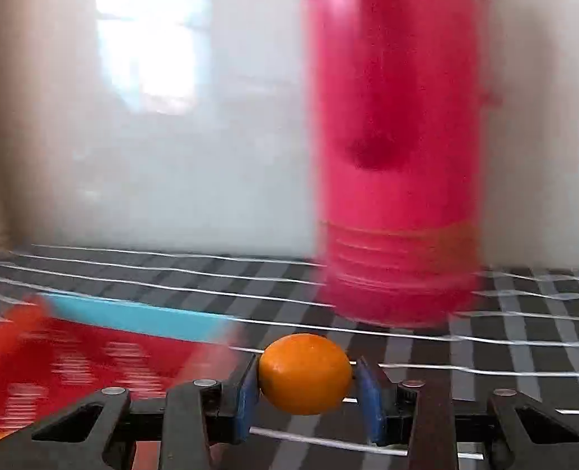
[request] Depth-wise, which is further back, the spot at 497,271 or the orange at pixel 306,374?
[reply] spot at 497,271
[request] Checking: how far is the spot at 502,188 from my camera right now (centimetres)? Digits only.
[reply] 39.3
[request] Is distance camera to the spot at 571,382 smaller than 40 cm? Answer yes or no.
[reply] Yes
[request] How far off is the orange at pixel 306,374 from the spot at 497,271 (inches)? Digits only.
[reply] 13.5
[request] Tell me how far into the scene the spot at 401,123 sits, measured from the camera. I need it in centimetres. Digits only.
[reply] 26.6
